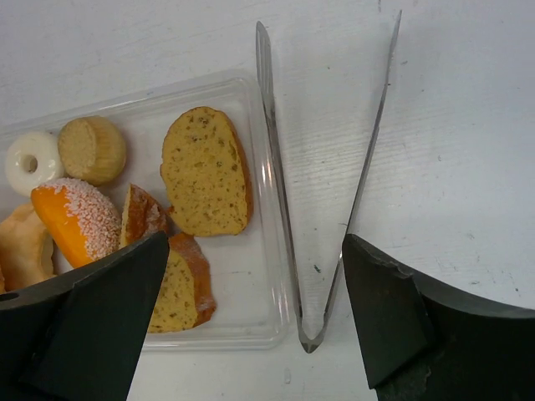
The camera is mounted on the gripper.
> Which half of the frame is the worse place to drop a tool that must not touch the roll, right or left?
left
> Trimming one side off the image so that the bun is cut out, which side goes, the right or left?
left
